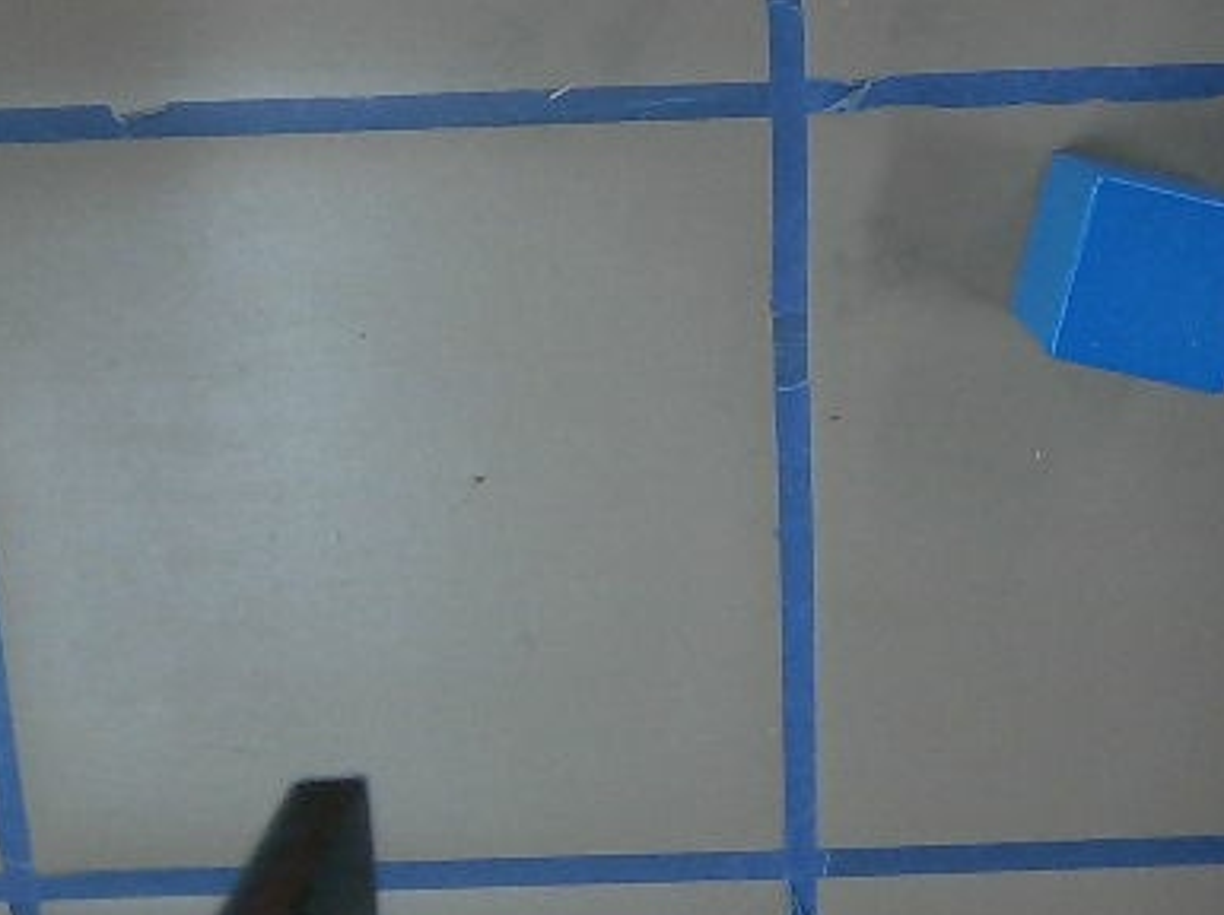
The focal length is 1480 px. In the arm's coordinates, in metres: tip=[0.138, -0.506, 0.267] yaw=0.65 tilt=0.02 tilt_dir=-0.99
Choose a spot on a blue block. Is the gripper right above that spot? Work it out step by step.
Blue block: at (1146, 268)
Spot straight below the gripper: (747, 349)
Error right in the picture ≈ 0.099 m
Error up in the picture ≈ 0.028 m
Picture right, in the arm's axes = (cos(yaw), sin(yaw)) = (cos(0.65), sin(0.65)) = (0.796, 0.605)
Picture up, in the arm's axes = (-sin(yaw), cos(yaw)) = (-0.605, 0.796)
Move = error right × picture right + error up × picture up = 0.099 × (0.796, 0.605) + 0.028 × (-0.605, 0.796) = (0.062, 0.082) m
Goal = tip + move = (0.138, -0.506) + (0.062, 0.082) = (0.200, -0.424) m
Length of the move = √(0.062² + 0.082²) = 0.103 m
Lined up (within 0.02 m)? 0.103 ≥ 0.02, so no
